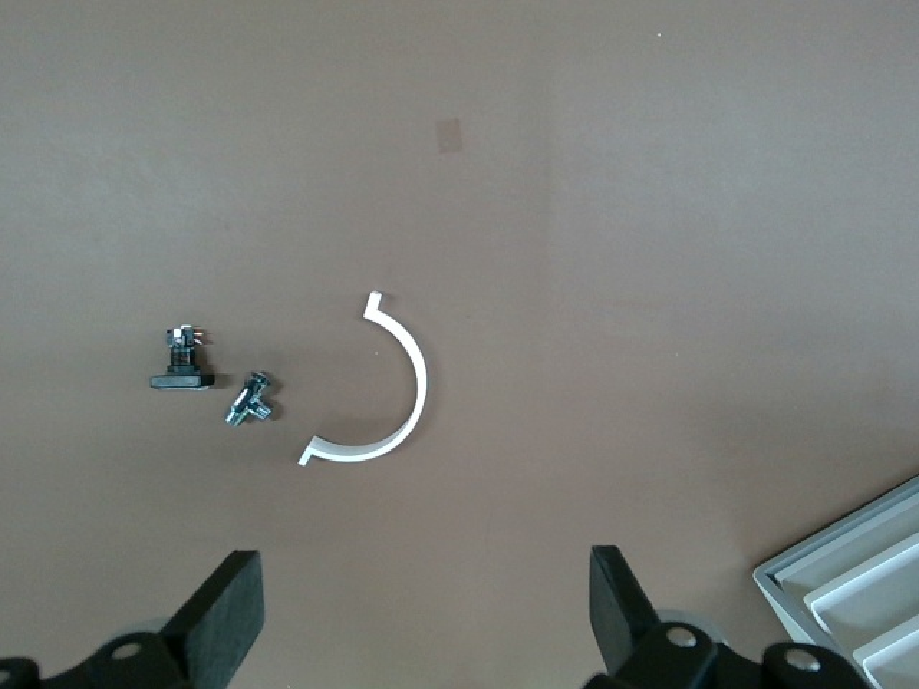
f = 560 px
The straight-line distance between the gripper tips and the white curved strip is 0.437 m.
